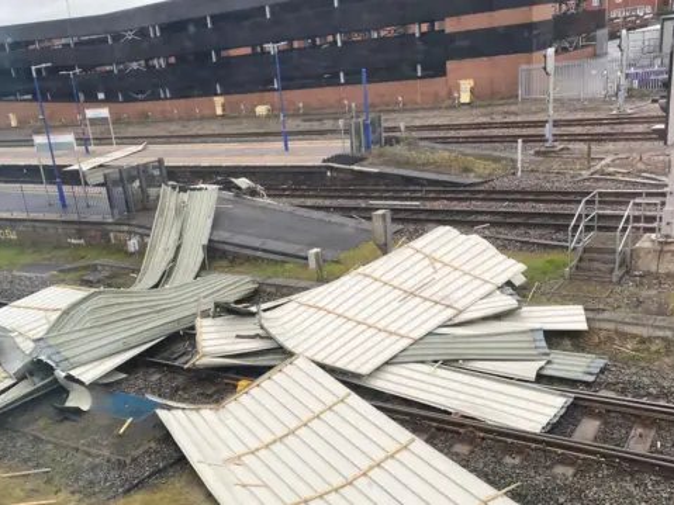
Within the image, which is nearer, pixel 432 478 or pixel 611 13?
pixel 432 478

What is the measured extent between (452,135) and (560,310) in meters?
17.1

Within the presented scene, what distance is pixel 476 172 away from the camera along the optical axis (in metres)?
19.7

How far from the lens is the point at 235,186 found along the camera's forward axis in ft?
69.9

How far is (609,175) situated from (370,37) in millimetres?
22785

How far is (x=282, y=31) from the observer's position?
1552 inches

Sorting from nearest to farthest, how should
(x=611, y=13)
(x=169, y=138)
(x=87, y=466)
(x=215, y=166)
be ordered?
(x=87, y=466) → (x=215, y=166) → (x=169, y=138) → (x=611, y=13)

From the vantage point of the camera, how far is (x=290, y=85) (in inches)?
1573

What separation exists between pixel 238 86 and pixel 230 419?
1425 inches

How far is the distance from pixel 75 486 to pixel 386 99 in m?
32.8

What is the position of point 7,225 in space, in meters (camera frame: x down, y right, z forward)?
(-0.79, -9.68, 19.26)

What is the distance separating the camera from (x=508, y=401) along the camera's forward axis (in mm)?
8001

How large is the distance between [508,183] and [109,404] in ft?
41.7

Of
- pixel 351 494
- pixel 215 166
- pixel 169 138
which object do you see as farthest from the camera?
pixel 169 138

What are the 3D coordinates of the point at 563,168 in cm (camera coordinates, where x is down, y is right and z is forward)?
(-241, 644, 1944)

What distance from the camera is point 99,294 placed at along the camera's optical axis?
10735 millimetres

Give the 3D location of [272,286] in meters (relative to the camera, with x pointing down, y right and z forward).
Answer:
(0.64, -1.23, 12.67)

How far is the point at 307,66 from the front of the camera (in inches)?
1549

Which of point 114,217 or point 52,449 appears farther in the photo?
point 114,217

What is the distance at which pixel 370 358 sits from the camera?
8.91 metres

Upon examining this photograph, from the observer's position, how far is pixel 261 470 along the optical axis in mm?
6965

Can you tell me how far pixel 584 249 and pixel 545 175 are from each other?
7.18 metres

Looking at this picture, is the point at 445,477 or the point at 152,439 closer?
the point at 445,477
